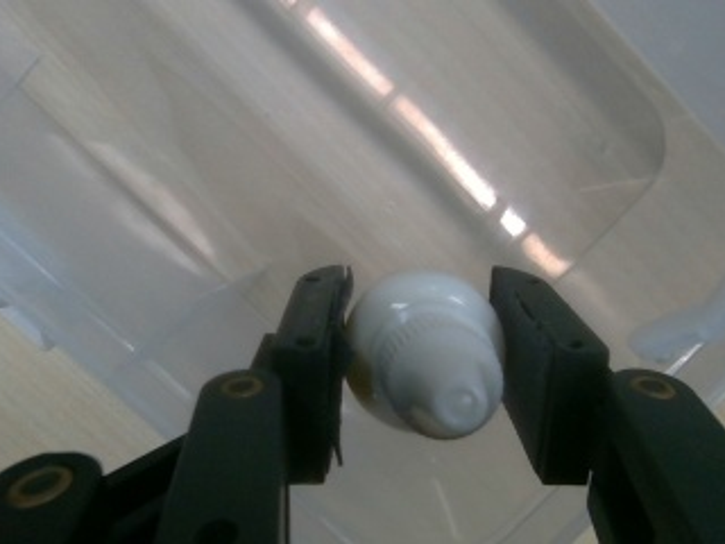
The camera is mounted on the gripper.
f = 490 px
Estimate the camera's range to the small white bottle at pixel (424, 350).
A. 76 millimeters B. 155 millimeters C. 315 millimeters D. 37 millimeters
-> A.
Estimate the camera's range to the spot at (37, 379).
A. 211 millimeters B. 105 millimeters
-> A.
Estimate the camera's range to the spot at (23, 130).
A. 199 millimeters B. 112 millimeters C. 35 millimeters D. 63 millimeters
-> A.
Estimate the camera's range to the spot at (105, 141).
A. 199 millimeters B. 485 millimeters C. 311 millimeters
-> A.
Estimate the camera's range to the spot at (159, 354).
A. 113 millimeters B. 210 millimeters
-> B.
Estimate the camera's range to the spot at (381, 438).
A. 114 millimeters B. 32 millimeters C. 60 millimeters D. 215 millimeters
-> D.
